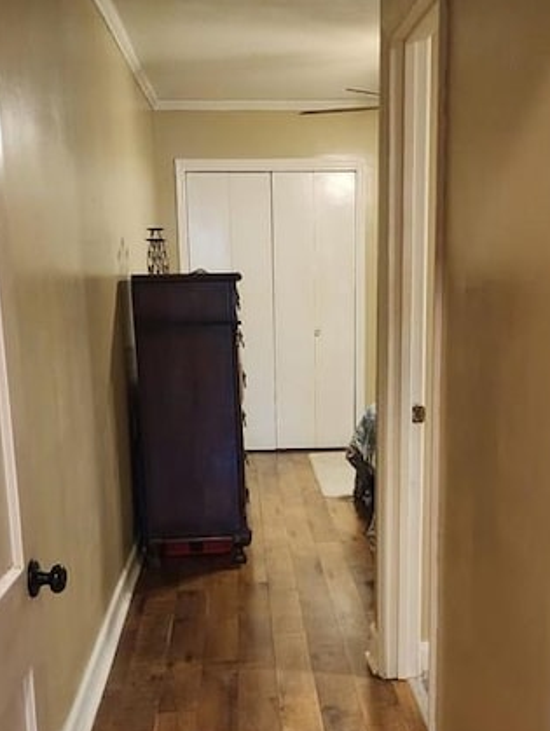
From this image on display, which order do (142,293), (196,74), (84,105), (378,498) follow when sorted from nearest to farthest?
(378,498)
(84,105)
(142,293)
(196,74)

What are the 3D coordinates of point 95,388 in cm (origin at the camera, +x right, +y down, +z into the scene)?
(-68, 9, 332)

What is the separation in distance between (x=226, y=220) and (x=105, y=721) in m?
4.50

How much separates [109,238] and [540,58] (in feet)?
9.13

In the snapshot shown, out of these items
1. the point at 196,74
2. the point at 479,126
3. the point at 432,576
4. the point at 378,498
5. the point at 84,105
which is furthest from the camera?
the point at 196,74

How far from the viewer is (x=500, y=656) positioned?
5.06ft

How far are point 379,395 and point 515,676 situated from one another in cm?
146

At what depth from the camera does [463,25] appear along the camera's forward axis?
6.06ft

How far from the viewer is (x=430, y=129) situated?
8.89 ft

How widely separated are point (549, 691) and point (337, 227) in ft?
18.5

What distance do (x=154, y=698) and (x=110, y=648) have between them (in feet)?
1.15

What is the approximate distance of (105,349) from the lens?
3.64 metres

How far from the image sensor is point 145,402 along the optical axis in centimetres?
411

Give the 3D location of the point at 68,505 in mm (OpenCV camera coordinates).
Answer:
(-622, 426, 2618)

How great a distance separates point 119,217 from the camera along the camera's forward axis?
14.2ft

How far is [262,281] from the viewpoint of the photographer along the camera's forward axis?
6696 mm

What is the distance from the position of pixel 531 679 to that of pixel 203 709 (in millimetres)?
1659

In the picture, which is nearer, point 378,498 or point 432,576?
point 432,576

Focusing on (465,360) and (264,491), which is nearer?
(465,360)

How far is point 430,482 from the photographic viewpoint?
7.06ft

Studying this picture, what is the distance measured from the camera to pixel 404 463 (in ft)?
9.08

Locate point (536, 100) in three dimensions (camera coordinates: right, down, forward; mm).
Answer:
(401, -399, 1397)

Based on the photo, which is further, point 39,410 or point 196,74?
point 196,74
